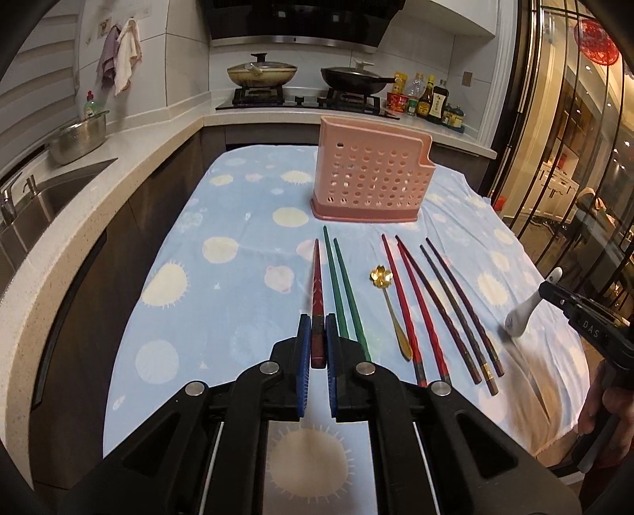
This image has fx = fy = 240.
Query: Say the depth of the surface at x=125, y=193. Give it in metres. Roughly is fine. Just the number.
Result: 0.32
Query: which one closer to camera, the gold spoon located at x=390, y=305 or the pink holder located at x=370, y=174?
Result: gold spoon
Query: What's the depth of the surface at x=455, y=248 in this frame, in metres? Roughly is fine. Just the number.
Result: 0.35
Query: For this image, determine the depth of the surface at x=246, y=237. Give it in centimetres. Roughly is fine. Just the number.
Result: 32
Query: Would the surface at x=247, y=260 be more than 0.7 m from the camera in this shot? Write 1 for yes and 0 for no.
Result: 0
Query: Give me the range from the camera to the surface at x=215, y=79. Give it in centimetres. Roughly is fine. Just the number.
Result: 100
